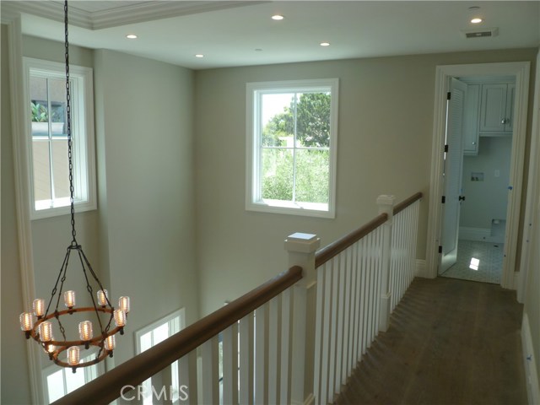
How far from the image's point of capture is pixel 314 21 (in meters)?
3.78

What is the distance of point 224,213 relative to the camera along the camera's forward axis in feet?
21.8

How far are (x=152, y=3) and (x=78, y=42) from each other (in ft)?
4.72

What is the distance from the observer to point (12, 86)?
12.7 ft

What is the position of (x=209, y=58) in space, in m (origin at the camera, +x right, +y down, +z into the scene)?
(-0.76, -1.81, 5.63)

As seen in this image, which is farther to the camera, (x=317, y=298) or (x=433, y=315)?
(x=433, y=315)

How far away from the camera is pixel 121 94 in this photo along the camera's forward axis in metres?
5.33

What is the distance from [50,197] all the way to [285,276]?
3936mm

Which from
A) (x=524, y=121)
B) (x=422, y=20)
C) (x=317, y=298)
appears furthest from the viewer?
(x=524, y=121)

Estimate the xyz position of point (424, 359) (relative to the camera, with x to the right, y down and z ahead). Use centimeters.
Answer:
(110, 111, 318)

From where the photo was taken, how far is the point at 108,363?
18.1 feet

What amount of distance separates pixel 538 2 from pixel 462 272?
3321mm

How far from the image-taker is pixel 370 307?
329 cm

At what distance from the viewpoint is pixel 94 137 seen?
5199 millimetres

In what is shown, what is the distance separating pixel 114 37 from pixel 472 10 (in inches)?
130

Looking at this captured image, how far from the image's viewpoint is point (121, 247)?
5.53 metres

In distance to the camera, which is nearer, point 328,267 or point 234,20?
point 328,267

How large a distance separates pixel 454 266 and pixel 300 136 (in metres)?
2.64

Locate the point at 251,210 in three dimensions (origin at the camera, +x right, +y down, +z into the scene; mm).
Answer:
(-260, 115, 6414)

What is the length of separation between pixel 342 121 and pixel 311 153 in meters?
0.66

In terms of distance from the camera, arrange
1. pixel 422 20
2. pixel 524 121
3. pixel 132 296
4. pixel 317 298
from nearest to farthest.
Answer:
pixel 317 298 → pixel 422 20 → pixel 524 121 → pixel 132 296

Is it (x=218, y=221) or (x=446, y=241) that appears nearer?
(x=446, y=241)

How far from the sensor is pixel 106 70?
5.12 metres
